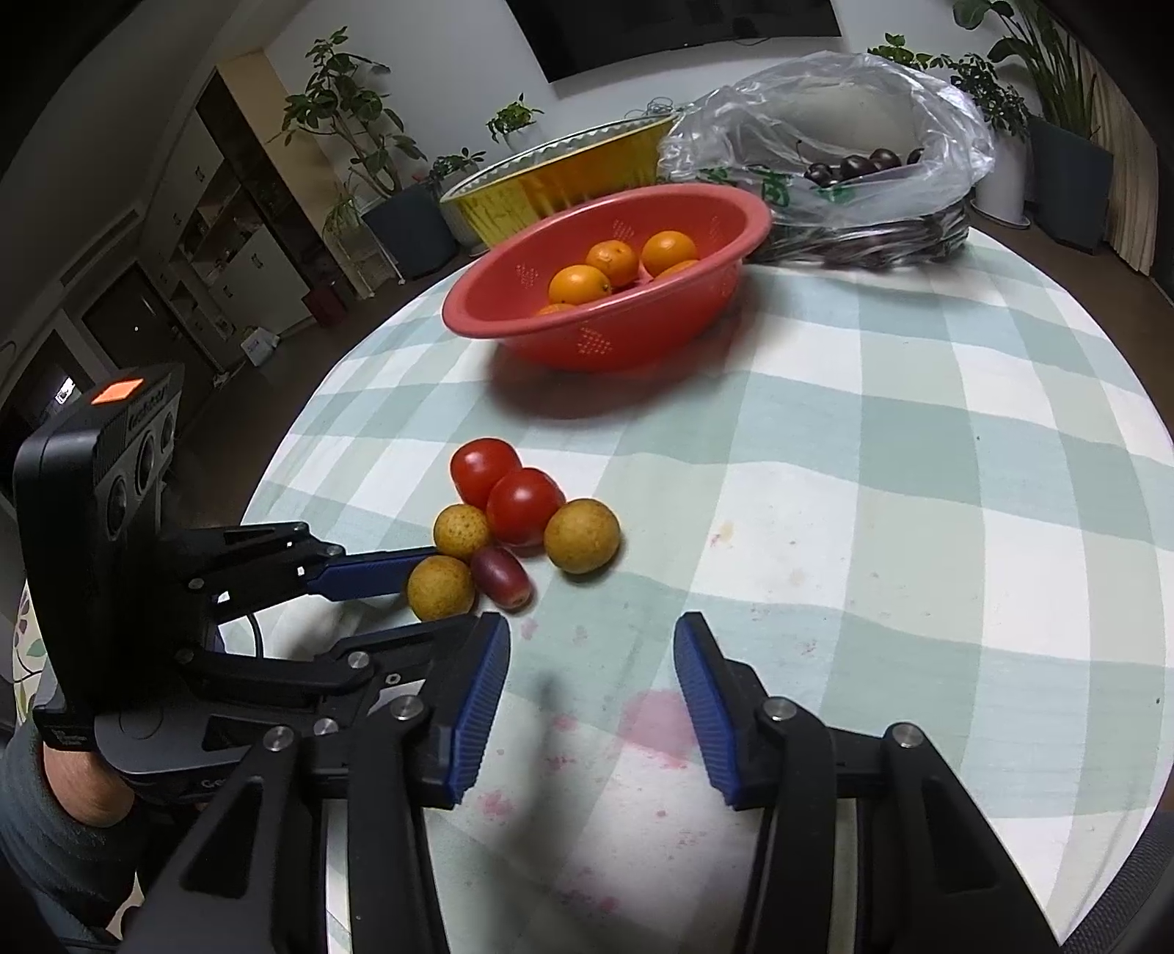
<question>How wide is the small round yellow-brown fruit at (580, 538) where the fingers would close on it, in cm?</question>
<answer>Close to 2.7 centimeters.</answer>
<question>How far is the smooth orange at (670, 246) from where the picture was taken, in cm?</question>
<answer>About 24.8 centimeters.</answer>
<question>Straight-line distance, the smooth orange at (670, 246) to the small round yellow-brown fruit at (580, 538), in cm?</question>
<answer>Somewhere around 20.8 centimeters.</answer>
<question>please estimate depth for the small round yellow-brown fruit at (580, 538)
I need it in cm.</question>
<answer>About 15.0 centimeters.</answer>
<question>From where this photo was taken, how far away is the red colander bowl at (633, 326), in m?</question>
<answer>0.188 meters, roughly.</answer>
